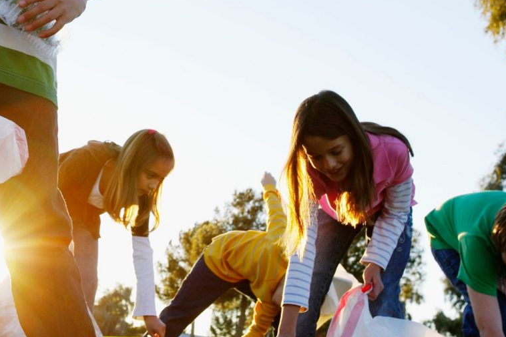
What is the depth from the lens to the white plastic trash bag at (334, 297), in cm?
406.2
